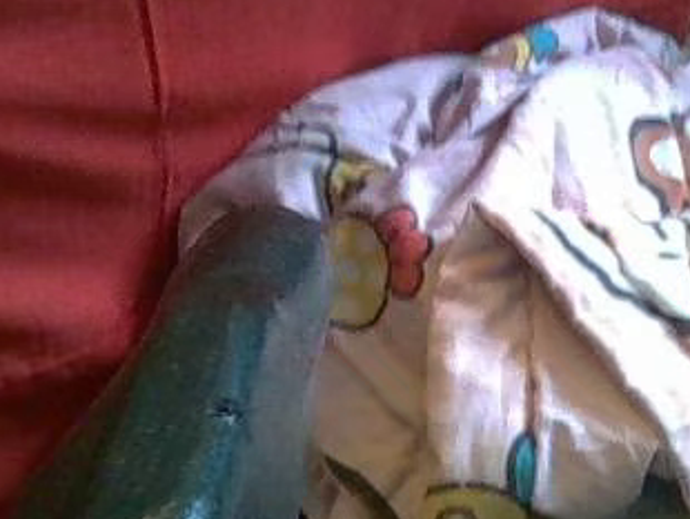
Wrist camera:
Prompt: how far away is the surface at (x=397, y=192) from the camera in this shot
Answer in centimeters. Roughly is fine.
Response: 53 cm.

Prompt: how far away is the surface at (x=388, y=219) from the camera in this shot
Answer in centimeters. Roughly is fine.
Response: 52 cm.

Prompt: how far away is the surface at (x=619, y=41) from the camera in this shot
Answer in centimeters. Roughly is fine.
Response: 78 cm.

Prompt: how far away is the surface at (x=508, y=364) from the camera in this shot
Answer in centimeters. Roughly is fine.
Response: 45 cm.

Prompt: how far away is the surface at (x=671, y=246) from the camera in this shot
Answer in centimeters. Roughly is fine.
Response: 50 cm.

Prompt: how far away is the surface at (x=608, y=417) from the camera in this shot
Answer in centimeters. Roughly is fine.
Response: 43 cm.

